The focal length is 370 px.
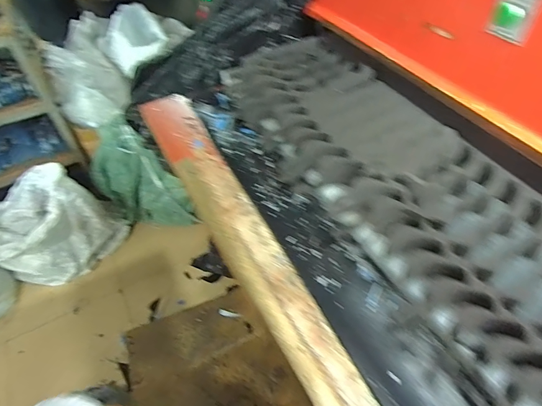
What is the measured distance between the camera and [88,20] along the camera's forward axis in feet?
6.28

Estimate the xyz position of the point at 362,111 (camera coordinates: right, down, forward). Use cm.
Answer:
(19.5, -19.4, 77.0)

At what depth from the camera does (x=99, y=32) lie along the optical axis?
1.95 m

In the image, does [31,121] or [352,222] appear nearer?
[352,222]

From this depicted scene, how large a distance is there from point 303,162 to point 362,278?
26.3 centimetres

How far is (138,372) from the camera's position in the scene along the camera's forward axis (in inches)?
54.88

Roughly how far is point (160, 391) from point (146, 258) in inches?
25.69

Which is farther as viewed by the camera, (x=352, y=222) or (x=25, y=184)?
(x=25, y=184)

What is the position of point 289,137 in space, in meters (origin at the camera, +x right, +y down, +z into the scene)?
(0.042, -0.141, 0.791)

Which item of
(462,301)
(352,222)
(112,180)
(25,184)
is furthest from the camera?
(112,180)

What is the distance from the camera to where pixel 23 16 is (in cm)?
181.7

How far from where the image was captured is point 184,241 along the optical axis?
5.993 ft

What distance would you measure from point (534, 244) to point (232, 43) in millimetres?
903

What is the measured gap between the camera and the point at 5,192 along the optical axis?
62.27 inches

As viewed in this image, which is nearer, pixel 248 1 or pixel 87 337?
pixel 248 1

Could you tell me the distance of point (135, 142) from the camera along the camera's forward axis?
161.1 cm

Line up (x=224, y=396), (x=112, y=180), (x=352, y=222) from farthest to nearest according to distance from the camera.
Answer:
(x=112, y=180)
(x=224, y=396)
(x=352, y=222)

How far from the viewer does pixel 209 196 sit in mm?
749

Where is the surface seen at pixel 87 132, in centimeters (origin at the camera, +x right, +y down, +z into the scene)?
(-80.6, -31.2, 167.3)

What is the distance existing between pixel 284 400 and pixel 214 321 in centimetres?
40.6

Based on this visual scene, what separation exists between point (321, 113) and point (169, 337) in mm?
1085

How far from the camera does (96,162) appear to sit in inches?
66.28

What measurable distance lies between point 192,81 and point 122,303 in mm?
1095
